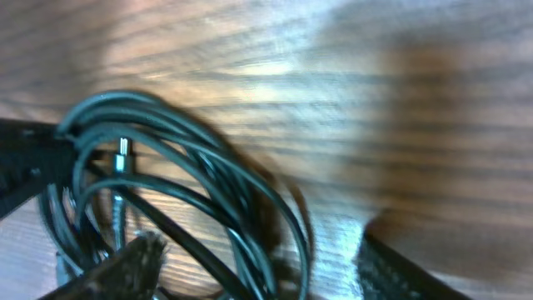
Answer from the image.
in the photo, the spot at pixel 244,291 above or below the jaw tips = below
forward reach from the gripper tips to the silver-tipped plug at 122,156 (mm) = 36
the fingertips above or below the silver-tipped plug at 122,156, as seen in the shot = below
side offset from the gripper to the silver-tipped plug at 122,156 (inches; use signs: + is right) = -2.5
